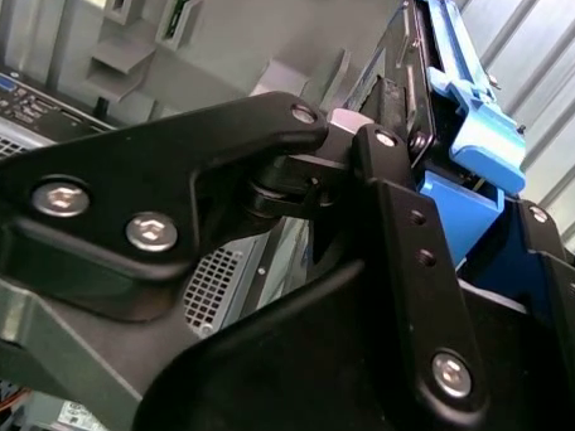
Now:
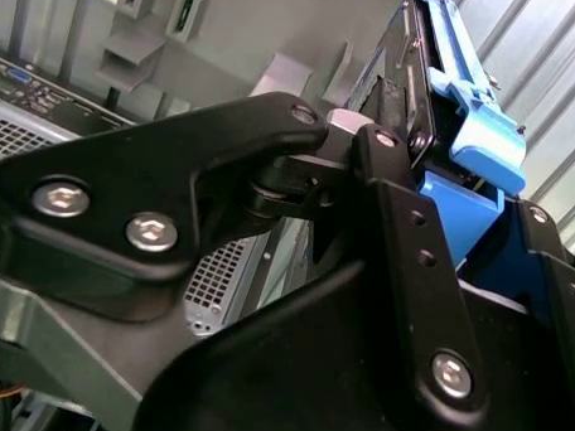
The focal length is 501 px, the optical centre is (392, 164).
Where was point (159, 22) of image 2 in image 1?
[149, 28]
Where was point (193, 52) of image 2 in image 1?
[185, 59]
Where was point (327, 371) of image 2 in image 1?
on the gripper
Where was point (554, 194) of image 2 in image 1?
[559, 205]
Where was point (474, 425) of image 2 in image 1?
on the gripper
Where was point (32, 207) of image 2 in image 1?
on the gripper
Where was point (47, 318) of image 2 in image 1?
on the gripper
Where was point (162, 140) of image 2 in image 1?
on the gripper
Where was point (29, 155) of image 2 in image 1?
on the gripper
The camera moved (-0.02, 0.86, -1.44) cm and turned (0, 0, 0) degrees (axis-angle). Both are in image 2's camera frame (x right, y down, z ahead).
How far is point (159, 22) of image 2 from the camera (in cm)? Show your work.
Match in image 1: (149, 28)
Lens distortion: small
Without the rotation = (149, 28) rotated by (0, 0, 0) degrees = (149, 28)
Shift in x = 149 - 159 = -10 px
Pixels from centre = 149 - 392 = -243 px
Depth = (focal length * move right - pixels from centre * move ahead) / shift = (501 * (-0.02) - (-243) * (-1.44)) / (-10) = (-10.02 - 349.92) / (-10) = -359.94 / (-10) = 36.0 cm
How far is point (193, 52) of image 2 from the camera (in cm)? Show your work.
Match in image 1: (185, 59)
Lens distortion: small
Without the rotation = (185, 59) rotated by (0, 0, 0) degrees = (185, 59)
Shift in x = 185 - 193 = -8 px, too small to triangulate
Depth: about 38.1 cm
